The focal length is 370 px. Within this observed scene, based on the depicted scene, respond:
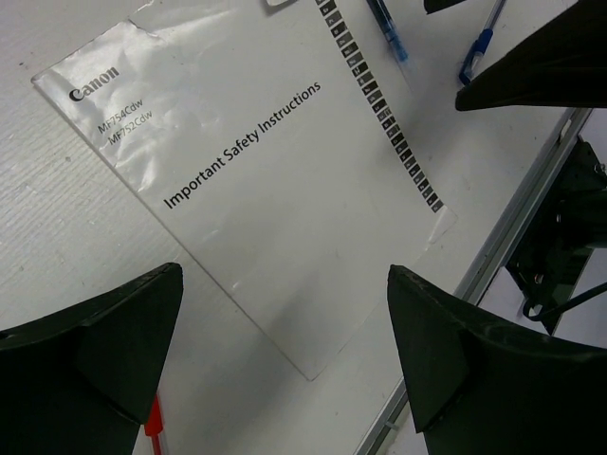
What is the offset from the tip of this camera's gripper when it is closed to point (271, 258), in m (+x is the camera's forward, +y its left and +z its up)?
(0.114, 0.012, -0.002)

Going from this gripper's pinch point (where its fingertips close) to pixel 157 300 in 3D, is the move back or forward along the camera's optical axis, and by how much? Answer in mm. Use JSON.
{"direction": "back", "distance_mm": 23}

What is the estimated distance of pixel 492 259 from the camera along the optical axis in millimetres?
370

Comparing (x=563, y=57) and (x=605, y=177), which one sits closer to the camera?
(x=563, y=57)

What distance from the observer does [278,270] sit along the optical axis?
265mm

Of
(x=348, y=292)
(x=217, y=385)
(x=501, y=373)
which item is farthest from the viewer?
(x=348, y=292)

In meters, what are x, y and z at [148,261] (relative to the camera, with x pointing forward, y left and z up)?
(0.227, 0.090, -0.018)

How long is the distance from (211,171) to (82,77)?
90 millimetres

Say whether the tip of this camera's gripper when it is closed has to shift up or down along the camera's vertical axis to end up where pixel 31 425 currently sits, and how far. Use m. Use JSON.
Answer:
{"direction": "down", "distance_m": 0.020}

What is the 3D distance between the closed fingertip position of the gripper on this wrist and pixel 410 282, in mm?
51

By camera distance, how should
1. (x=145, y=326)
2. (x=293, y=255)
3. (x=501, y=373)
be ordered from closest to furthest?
(x=501, y=373)
(x=145, y=326)
(x=293, y=255)

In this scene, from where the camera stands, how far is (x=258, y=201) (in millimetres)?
259

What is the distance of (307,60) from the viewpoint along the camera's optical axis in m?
0.278

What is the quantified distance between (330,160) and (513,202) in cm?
22.7

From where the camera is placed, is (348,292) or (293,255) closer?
(293,255)

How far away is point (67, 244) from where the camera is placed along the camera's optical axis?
0.208 meters

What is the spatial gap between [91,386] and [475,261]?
0.351m

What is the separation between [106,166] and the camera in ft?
0.711

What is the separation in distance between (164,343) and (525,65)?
204mm

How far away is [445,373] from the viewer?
0.091m

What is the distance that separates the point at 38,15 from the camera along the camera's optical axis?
0.202 meters

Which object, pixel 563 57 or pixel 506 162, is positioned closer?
pixel 563 57

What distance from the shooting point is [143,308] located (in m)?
0.115

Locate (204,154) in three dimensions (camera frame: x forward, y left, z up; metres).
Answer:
(0.242, 0.060, 0.050)

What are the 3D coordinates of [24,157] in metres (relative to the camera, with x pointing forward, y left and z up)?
(0.199, 0.147, 0.040)

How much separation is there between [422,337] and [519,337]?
0.114 feet
